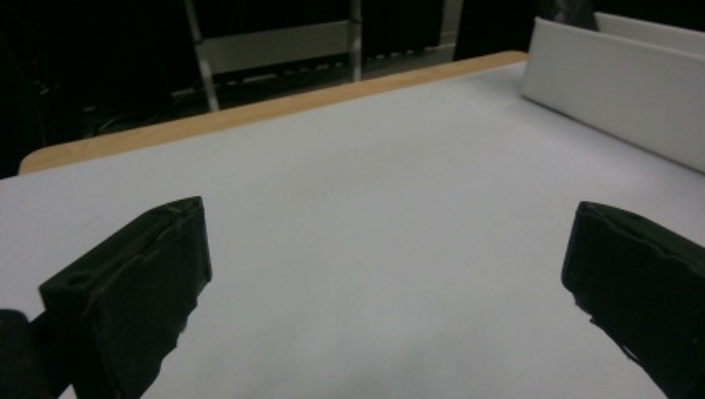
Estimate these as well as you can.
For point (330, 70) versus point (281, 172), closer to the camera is point (281, 172).
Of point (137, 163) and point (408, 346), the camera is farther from point (137, 163).
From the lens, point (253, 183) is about 32.1 cm away.
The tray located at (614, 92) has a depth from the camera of 37.2 cm.
